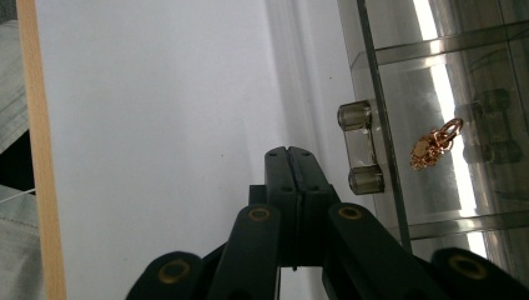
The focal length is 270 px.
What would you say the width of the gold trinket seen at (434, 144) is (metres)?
I'd say 0.013 m.
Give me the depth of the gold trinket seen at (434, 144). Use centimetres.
The camera is 14.7 cm from the gold trinket seen at (434, 144).
